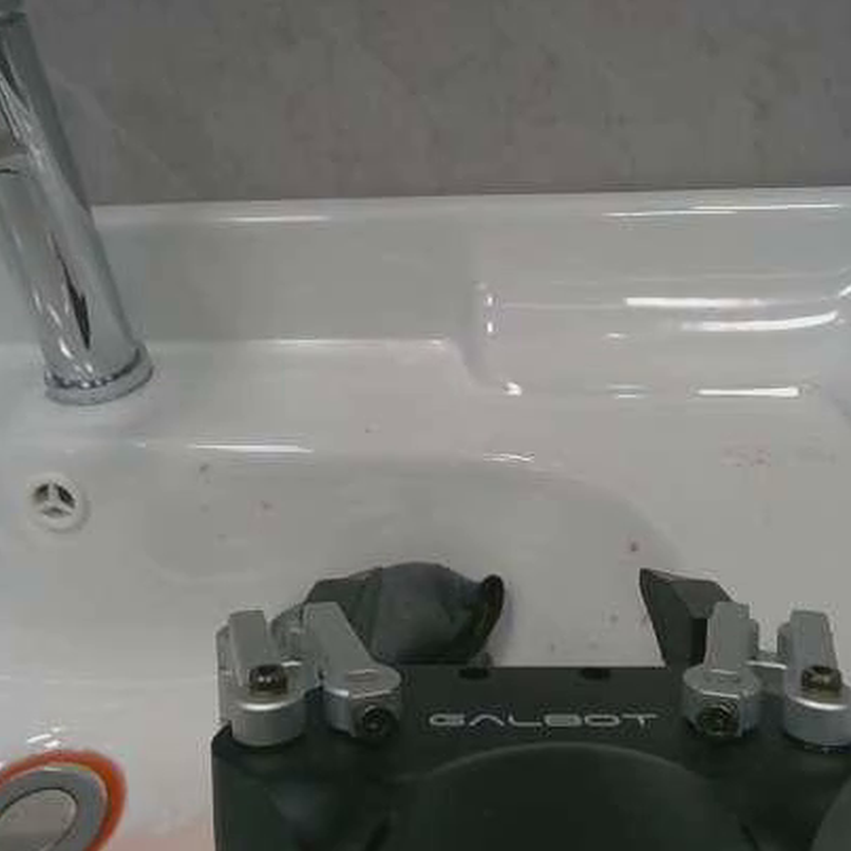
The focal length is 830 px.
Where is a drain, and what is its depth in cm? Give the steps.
Position in the image: (58, 505)
Edge pixels: (28, 502), (87, 502)
Size in the image = 87 - 28 = 59 px
True size ≈ 2.7 cm
Distance = focal length · true size / size in the image = 830 · 2.7 / 59 = 38.0 cm
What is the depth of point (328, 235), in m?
0.41
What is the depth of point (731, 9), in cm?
36.5
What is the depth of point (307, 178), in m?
0.41
